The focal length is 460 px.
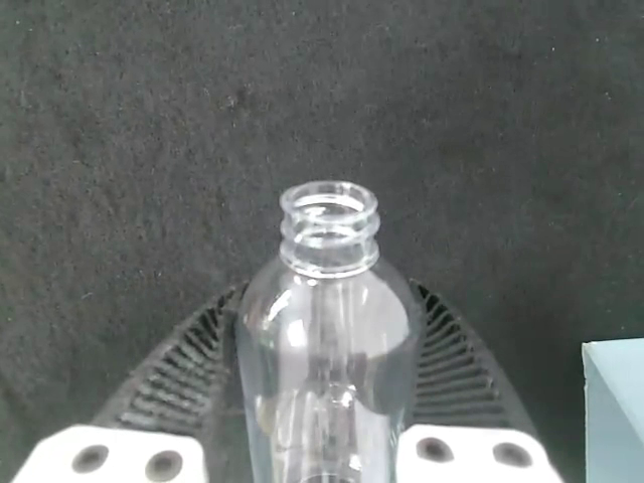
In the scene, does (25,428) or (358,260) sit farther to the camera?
(25,428)

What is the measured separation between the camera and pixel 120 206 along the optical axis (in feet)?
0.70

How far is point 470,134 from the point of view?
207mm

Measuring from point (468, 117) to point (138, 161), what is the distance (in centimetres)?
15.2

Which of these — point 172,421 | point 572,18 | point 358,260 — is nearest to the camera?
point 172,421

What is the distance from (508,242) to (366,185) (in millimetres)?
70

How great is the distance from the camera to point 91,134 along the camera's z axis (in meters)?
0.21

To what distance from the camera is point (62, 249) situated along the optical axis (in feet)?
0.70

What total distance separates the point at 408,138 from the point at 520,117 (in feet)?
0.17

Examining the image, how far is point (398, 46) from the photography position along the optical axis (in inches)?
8.06

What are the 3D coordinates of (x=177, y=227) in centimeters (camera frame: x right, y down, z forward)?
(-6.4, -0.4, 21.3)

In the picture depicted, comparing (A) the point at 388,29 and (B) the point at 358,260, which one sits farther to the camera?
(A) the point at 388,29

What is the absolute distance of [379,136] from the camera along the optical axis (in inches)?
8.19

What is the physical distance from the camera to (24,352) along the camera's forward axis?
219 millimetres

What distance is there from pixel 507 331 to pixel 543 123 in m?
0.10

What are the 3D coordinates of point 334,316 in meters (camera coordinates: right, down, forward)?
(0.004, 0.018, 0.105)

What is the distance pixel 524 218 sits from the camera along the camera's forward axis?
8.25 inches
